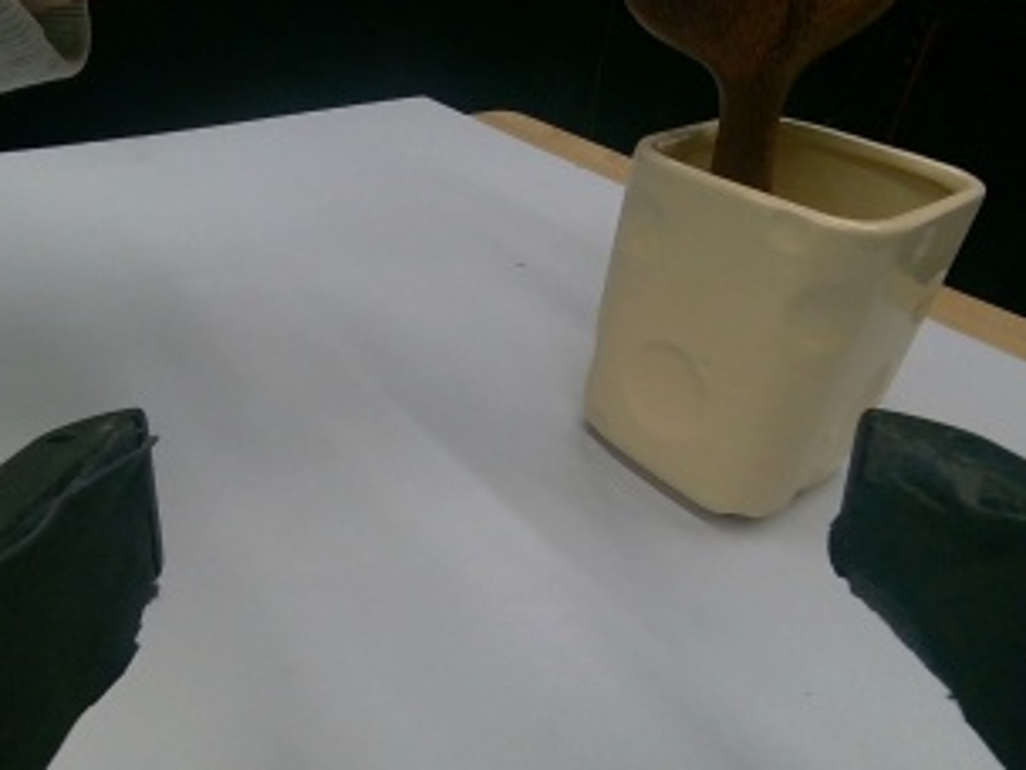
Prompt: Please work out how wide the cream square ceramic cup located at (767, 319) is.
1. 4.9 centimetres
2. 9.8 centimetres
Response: 2

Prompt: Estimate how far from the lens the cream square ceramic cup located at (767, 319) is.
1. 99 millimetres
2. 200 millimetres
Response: 2

